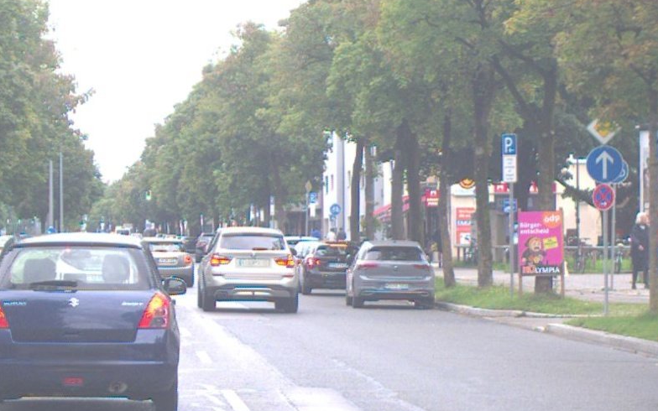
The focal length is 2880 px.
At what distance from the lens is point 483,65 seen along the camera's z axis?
206 feet

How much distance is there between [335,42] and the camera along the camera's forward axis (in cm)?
7517

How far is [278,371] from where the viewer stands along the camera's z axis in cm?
3137

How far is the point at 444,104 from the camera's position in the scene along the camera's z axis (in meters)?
71.4

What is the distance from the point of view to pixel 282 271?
55.1 meters

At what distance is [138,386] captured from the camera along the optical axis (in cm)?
2180

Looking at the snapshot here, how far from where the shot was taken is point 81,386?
21.7 metres
